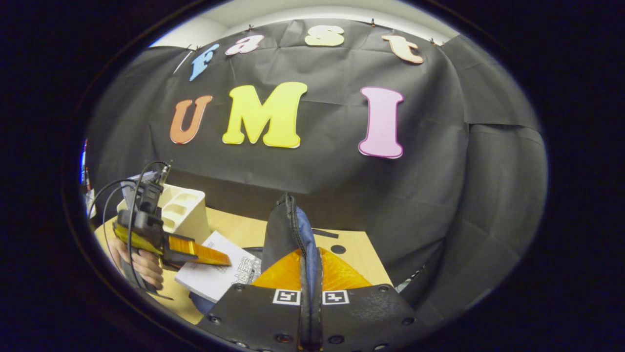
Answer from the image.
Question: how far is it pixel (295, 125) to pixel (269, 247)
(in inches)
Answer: Close to 20.1 inches.

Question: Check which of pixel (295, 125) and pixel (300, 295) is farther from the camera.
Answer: Pixel (295, 125) is further.

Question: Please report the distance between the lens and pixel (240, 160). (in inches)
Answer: 23.9 inches, roughly.

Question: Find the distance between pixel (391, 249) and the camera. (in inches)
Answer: The depth is 23.6 inches.

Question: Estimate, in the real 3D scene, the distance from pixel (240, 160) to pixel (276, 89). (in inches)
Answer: Roughly 14.4 inches.

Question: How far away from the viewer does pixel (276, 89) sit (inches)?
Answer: Pixel (276, 89) sits about 20.2 inches away.

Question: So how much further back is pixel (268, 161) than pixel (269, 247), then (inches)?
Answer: Pixel (268, 161) is farther by 16.8 inches.

